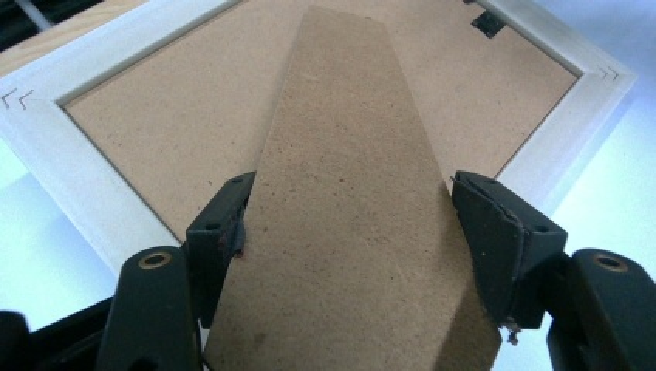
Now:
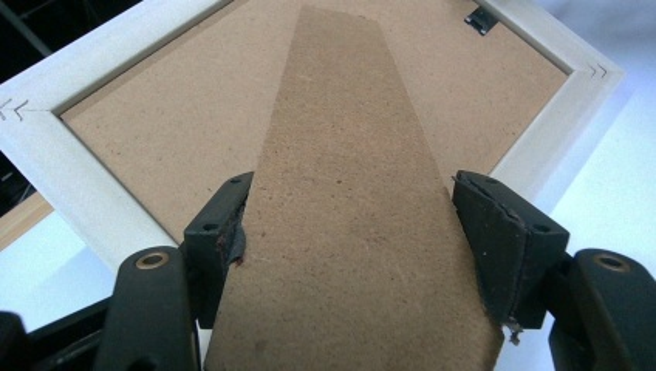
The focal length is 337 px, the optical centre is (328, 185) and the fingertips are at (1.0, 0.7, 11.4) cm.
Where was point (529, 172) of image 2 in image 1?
[541, 171]
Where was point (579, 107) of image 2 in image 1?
[591, 108]
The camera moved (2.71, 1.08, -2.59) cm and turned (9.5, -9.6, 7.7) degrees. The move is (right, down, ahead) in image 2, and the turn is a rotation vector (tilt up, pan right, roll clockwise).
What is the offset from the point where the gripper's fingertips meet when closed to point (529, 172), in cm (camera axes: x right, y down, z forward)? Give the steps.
Same point in image 1: (541, 171)
Lens distortion: small
Without the rotation = (541, 171) rotated by (-9.5, 9.6, -7.7) degrees = (630, 192)
Parallax in x = 630 - 529 = 101 px
Pixels from centre = 630 - 328 = 302 px
Depth = (focal length * move right - pixels from centre * move ahead) / parallax = (337 * 2.71 - 302 * (-2.59)) / 101 = (913.27 - (-782.18)) / 101 = 1695.45 / 101 = 16.8 cm
Right of the camera = (x - centre x) * depth / focal length = (529 - 328) * 16.8 / 337 = 10.0 cm
Down from the camera = (y - centre y) * depth / focal length = (172 - 185) * 16.8 / 337 = -0.6 cm
Offset = (right, down, depth) - fingertips = (10.0, -0.6, 16.8) - (1.0, 0.7, 11.4) = (9.0, -1.3, 5.4) cm
Between the fingers? no
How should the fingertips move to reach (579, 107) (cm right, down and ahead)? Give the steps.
Same point in image 1: (591, 108)
Lens distortion: small
Without the rotation = (591, 108) rotated by (-9.5, 9.6, -7.7) degrees = (673, 115)
Parallax in x = 673 - 579 = 94 px
Pixels from centre = 673 - 328 = 345 px
Depth = (focal length * move right - pixels from centre * move ahead) / parallax = (337 * 2.71 - 345 * (-2.59)) / 94 = (913.27 - (-893.55)) / 94 = 1806.82 / 94 = 19.2 cm
Right of the camera ≈ 14.5 cm
Down from the camera ≈ -4.6 cm
Offset = (right, down, depth) - fingertips = (14.5, -4.6, 19.2) - (1.0, 0.7, 11.4) = (13.5, -5.3, 7.8) cm
Between the fingers? no
